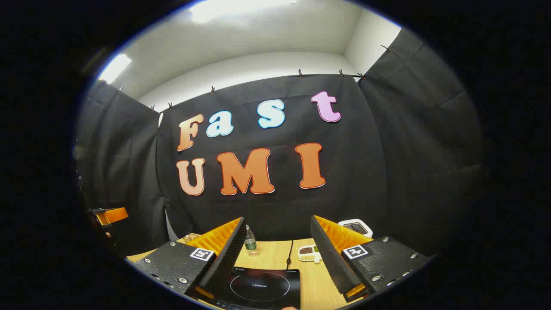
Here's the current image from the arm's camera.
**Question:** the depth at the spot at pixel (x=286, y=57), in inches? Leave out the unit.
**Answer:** 48.0

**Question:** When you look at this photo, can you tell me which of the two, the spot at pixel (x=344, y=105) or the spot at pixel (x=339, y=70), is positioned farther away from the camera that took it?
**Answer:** spot at pixel (x=339, y=70)

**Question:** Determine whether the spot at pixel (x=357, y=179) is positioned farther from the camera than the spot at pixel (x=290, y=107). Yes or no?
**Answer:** No

